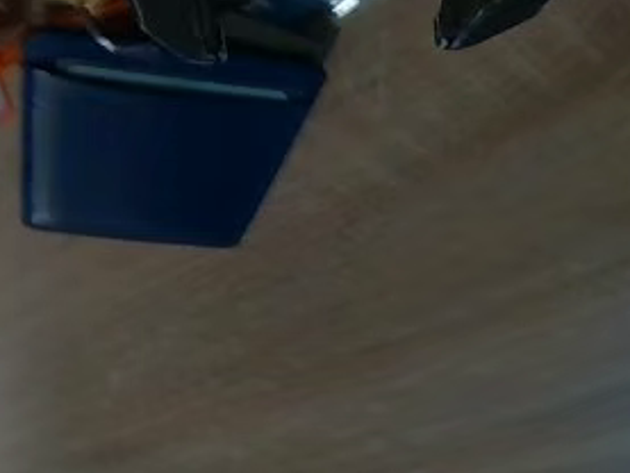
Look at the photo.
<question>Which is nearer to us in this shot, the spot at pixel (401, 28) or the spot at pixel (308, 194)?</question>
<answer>The spot at pixel (401, 28) is nearer.</answer>
